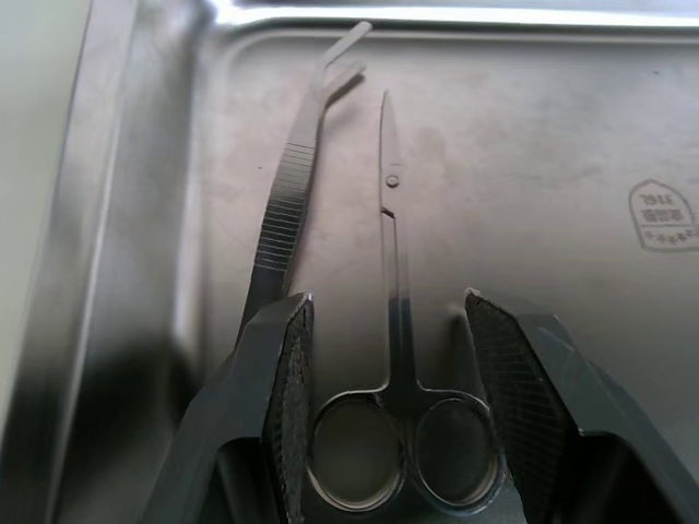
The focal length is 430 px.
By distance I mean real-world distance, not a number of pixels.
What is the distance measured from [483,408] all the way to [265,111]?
0.326 feet

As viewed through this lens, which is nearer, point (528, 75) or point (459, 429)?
point (459, 429)

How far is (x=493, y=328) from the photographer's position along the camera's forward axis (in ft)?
0.28

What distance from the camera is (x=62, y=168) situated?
0.09 m

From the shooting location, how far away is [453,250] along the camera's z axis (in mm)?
115

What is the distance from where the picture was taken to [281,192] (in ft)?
0.39

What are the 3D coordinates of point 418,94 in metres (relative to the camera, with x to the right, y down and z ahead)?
(0.021, -0.052, 0.133)

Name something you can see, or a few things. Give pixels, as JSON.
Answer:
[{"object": "ring-handled scissors", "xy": [397, 360]}]

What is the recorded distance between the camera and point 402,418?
9.6cm

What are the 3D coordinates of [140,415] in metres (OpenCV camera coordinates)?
(-0.042, 0.031, 0.085)

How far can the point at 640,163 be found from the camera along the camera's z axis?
0.427 ft

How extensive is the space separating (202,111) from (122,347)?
72mm

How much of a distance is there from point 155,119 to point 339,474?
98mm

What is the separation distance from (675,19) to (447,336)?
145 millimetres

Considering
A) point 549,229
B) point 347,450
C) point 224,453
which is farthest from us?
point 549,229

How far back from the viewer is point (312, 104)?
0.13m

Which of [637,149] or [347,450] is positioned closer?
[347,450]

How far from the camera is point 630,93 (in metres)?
0.14
